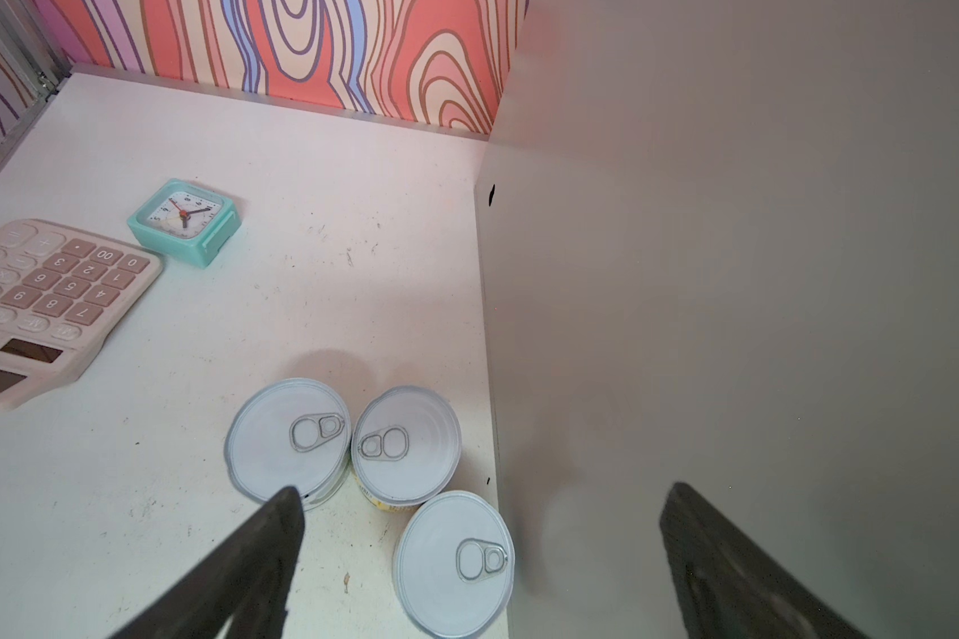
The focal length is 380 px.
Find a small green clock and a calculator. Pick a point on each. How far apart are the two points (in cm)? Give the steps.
Small green clock: pixel (186, 222), depth: about 34.2 cm
Calculator: pixel (34, 295), depth: about 28.5 cm
Difference across the image: about 9.3 cm
Depth difference = 34.2 - 28.5 = 5.7 cm
Straight-line distance = sqrt(difference across the image^2 + depth difference^2) = sqrt(9.3^2 + 5.7^2) = 10.9 cm
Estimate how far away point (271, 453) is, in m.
0.241
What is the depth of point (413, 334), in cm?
36.9
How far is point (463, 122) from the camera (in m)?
0.561
